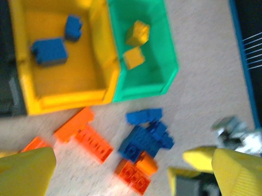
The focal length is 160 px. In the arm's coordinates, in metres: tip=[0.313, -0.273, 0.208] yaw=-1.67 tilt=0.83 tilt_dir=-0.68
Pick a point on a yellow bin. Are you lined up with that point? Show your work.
Yellow bin: at (65, 98)
Spot straight below the gripper: (74, 138)
Error right in the picture ≈ -0.022 m
Error up in the picture ≈ 0.058 m
Picture right, in the arm's axes = (cos(yaw), sin(yaw)) = (cos(-1.67), sin(-1.67)) = (-0.099, -0.995)
Picture up, in the arm's axes = (-sin(yaw), cos(yaw)) = (0.995, -0.099)
Move = error right · picture right + error up · picture up = -0.022 · (-0.099, -0.995) + 0.058 · (0.995, -0.099) = (0.060, 0.016) m
New position = tip + move = (0.313, -0.273) + (0.060, 0.016) = (0.373, -0.257) m
Distance to move = √(0.060² + 0.016²) = 0.062 m
Lined up (within 0.02 m)? 0.062 ≥ 0.02, so no
